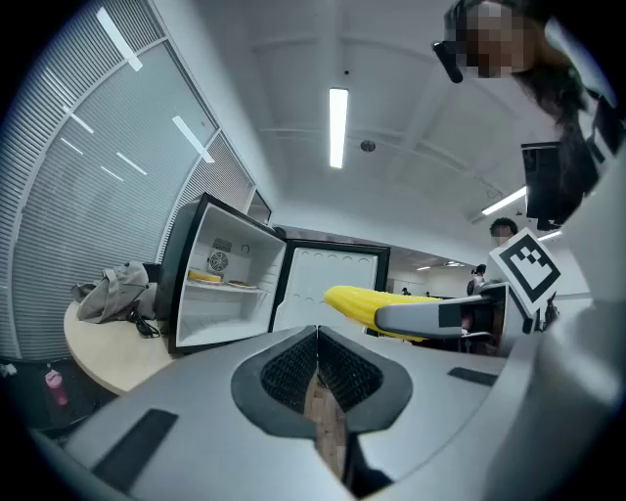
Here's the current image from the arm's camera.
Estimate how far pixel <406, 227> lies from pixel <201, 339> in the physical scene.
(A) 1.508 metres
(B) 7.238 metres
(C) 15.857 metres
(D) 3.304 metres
D
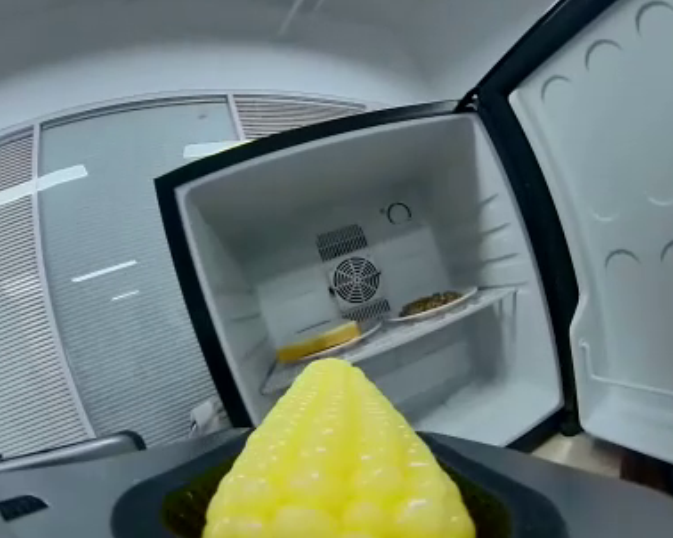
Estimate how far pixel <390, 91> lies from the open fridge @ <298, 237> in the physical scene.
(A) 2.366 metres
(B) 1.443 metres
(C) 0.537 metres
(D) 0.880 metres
A
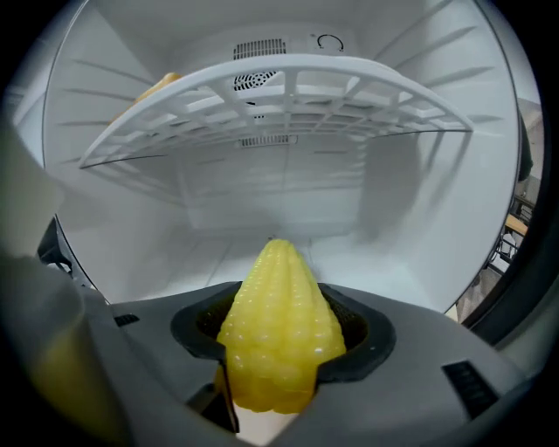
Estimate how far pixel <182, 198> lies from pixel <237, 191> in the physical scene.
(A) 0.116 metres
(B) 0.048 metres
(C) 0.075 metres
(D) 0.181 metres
A
